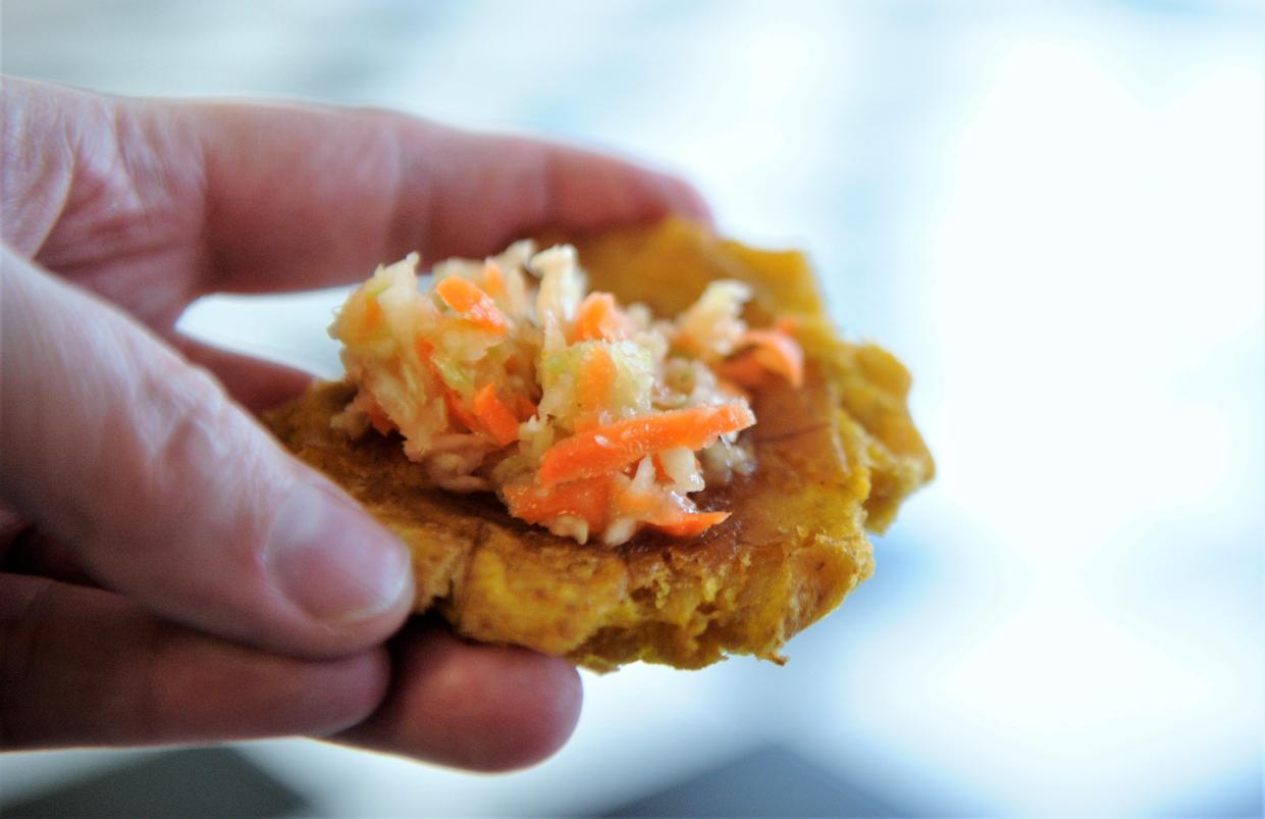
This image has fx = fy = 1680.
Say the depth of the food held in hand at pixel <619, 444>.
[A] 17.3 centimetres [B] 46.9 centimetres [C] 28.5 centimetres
A
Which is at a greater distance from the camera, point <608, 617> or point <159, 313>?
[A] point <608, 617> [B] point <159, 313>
B
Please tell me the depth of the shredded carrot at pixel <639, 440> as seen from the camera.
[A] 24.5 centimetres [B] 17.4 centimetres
B
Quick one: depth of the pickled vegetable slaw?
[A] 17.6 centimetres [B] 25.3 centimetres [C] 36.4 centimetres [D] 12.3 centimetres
A
